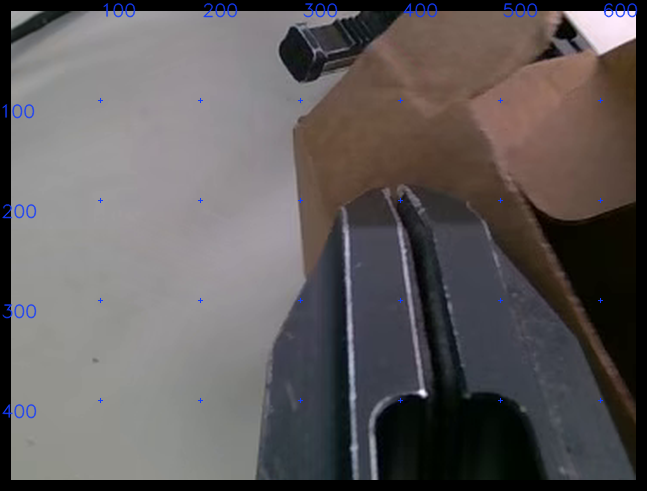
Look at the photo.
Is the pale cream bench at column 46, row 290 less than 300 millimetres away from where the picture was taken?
Yes.

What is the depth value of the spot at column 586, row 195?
About 111 millimetres.

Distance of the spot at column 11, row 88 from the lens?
About 244 millimetres.

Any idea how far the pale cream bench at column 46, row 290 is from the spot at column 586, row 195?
About 156 millimetres.

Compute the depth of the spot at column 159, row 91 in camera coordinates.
About 235 millimetres.

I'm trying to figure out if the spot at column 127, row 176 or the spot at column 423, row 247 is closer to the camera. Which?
The spot at column 423, row 247.

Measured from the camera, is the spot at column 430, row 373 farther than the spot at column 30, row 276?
No.

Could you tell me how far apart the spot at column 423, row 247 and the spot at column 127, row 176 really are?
About 162 millimetres.

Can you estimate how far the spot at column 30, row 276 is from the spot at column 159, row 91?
About 76 millimetres.

